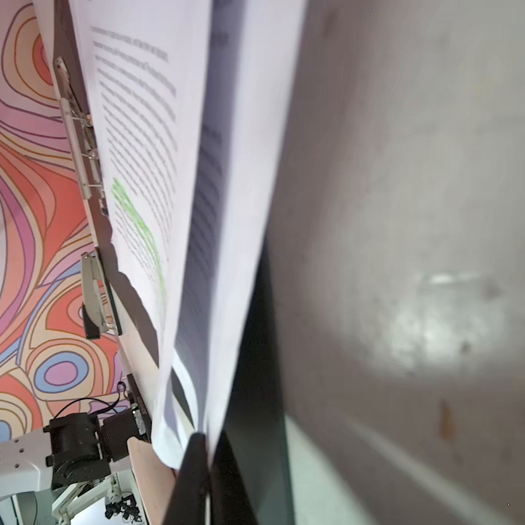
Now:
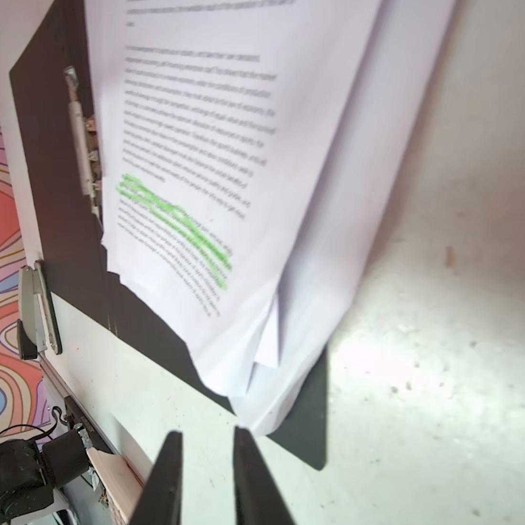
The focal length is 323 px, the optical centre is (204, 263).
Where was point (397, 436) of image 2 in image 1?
out of view
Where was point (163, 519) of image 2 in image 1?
on the gripper
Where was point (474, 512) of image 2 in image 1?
out of view
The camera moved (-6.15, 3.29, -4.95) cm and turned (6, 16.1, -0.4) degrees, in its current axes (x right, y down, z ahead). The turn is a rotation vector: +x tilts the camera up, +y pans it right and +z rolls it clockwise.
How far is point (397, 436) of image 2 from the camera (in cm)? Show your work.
In image 1: out of view, so can't triangulate
Depth by eye ≈ 13.2 cm
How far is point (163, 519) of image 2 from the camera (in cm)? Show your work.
In image 1: it moves with the camera, so can't triangulate
Depth by eye ≈ 6.3 cm
